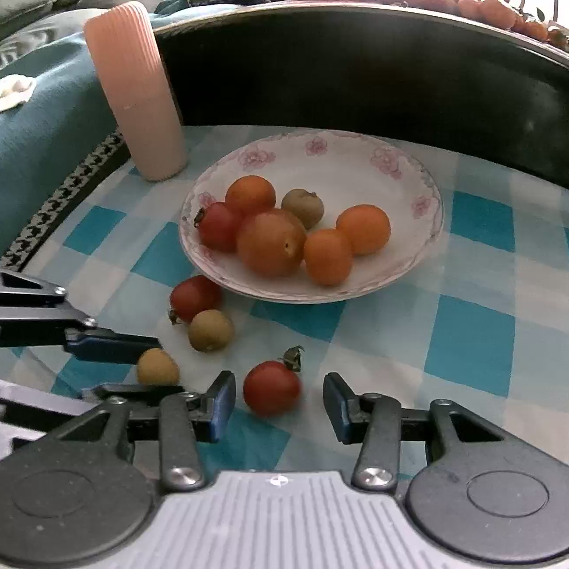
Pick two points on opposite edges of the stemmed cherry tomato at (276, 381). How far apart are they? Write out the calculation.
Physical size: about 2.6 cm
Edges: (266, 361), (291, 409)
Size in the image = sqrt((291 - 266)^2 + (409 - 361)^2) = 54 px
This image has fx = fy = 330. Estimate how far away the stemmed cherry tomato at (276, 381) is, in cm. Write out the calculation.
Distance = focal length * physical size / size in the image = 330 * 2.6 / 54 = 15.9 cm
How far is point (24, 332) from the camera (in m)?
0.120
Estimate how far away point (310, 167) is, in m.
0.249
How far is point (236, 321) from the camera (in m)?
0.193
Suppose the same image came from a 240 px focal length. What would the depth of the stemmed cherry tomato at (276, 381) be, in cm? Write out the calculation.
Distance = focal length * physical size / size in the image = 240 * 2.6 / 54 = 11.6 cm
